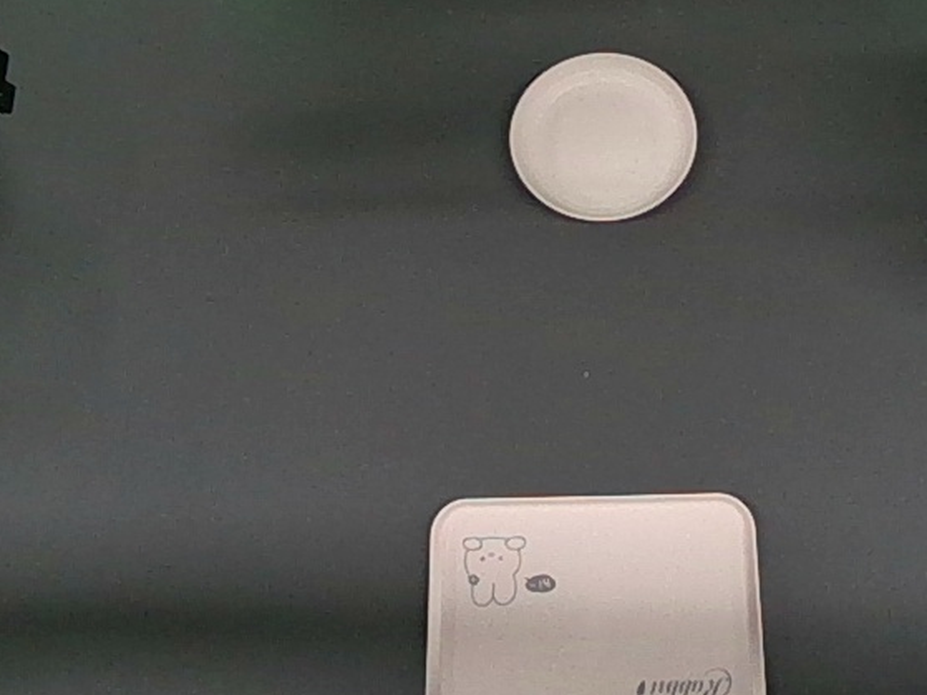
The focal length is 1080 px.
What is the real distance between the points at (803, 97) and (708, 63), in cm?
10.9
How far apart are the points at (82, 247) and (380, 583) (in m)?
0.48
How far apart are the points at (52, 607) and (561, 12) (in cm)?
79.4
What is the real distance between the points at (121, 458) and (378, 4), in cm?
56.5
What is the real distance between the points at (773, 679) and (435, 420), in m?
0.40
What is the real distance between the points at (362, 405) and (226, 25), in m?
0.48
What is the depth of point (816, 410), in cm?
105.1
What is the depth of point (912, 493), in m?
1.02
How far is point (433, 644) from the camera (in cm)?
98.6
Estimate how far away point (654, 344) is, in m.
1.08
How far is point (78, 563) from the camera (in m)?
1.03
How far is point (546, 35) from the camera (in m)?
1.21
